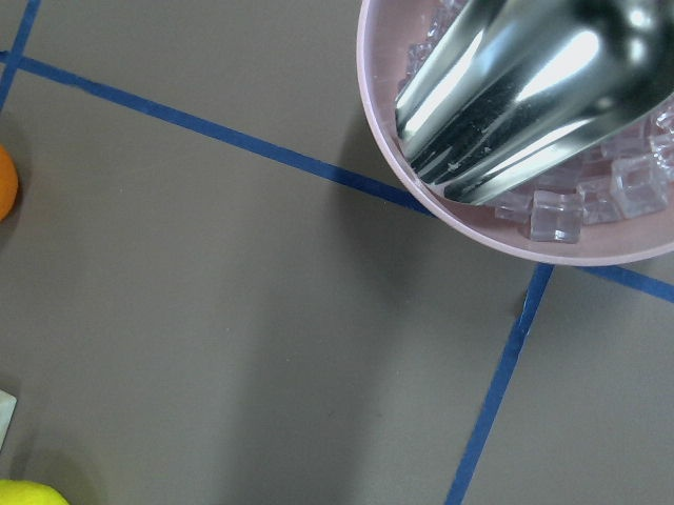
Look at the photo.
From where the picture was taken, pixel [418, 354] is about 12.5 inches away.
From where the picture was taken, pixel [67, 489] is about 13.7 inches away.
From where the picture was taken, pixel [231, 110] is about 13.2 inches away.
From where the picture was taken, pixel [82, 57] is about 13.8 inches away.
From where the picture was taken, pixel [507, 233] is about 10.3 inches away.
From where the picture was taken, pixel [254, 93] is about 13.2 inches away.
